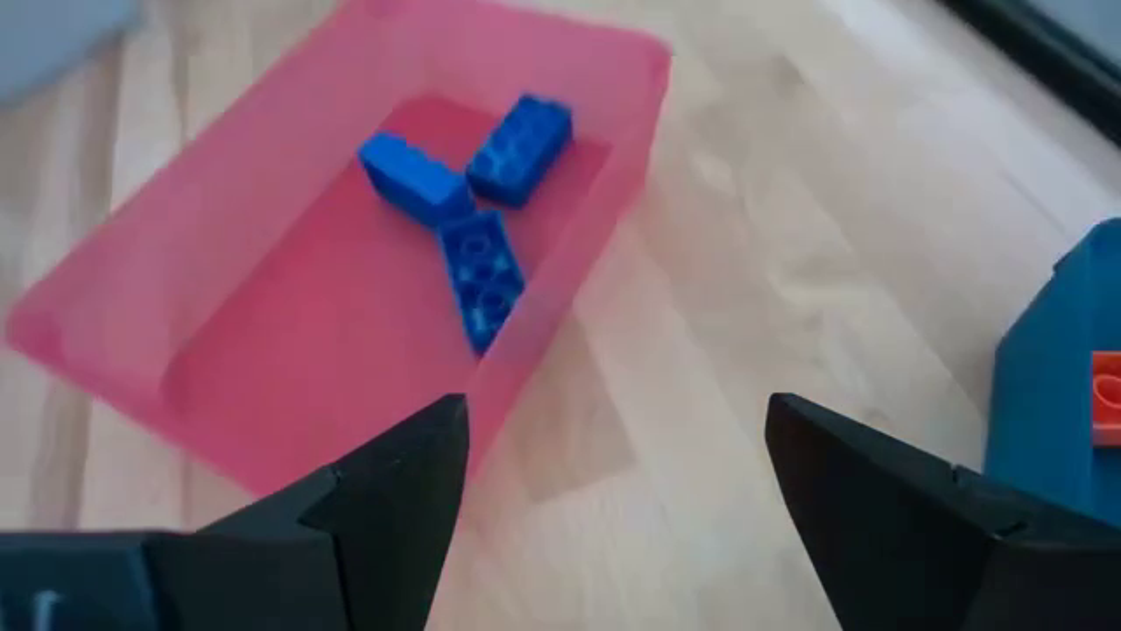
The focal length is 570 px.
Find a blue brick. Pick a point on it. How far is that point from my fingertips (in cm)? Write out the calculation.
Where the fingertips would meet: pixel (618, 416), depth ≈ 10.9 cm
Blue brick: pixel (487, 283), depth ≈ 25.5 cm
Ahead = object depth − fingertip depth = 25.5 − 10.9 = 14.6 cm
Right of the fingertips ≈ -4.4 cm
Down from the fingertips ≈ -3.5 cm
Distance = √(ahead² + right² + down²) = √(14.6² + (-4.4)² + (-3.5)²) = 15.6 cm
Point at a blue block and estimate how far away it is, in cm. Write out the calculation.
Location: (522, 146)
Opposite edges: (494, 130), (547, 168)
Apparent size = √((547 − 494)² + (168 − 130)²) = 65 px
Real size ≈ 3.5 cm
Depth = focal length × real size ÷ apparent size = 570 × 3.5 ÷ 65 = 30.7 cm
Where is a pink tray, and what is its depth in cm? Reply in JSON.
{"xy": [242, 312], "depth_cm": 28.6}
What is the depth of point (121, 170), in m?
0.350
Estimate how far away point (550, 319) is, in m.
0.250
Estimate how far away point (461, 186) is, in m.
0.273
